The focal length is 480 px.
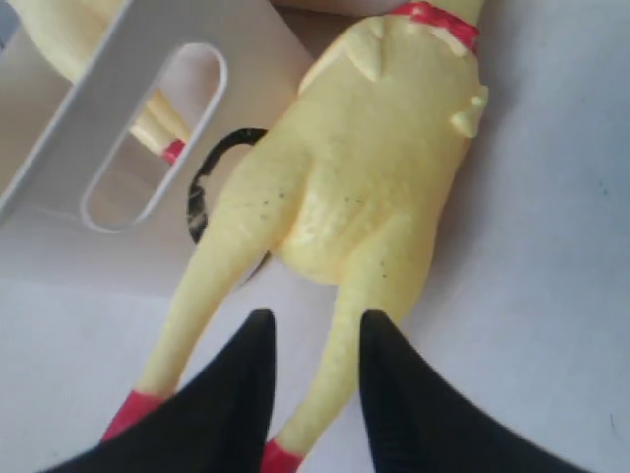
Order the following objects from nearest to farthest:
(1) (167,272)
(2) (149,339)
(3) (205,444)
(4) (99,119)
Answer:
(3) (205,444), (4) (99,119), (1) (167,272), (2) (149,339)

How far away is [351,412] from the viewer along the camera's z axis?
0.727 ft

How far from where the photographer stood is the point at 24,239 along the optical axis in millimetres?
165

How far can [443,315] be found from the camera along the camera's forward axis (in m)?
0.213

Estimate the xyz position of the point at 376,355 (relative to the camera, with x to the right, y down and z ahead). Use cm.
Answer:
(1.2, 2.7, 9.4)

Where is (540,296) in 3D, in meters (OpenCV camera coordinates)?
(0.091, 0.033, 0.196)

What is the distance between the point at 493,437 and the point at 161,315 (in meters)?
0.266

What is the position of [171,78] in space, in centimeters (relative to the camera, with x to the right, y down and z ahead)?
(-5.9, -5.7, 20.4)

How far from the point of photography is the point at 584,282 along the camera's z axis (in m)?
0.189

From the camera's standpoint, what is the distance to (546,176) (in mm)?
209

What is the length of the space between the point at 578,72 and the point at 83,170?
8.15 inches

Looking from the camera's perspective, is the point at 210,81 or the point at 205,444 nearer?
the point at 205,444

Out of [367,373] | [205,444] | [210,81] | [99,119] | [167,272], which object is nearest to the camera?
[205,444]

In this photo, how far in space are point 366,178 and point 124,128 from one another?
0.089 metres

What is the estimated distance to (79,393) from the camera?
0.322 m

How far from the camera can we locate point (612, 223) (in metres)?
0.191

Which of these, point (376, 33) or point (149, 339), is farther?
point (149, 339)

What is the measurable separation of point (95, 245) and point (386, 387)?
0.462 ft

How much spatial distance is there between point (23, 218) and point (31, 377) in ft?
0.832

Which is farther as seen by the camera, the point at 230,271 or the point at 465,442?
the point at 230,271

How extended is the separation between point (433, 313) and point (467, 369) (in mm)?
26

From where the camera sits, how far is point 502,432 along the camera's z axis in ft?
0.231

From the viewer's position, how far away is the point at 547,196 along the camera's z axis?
206 millimetres
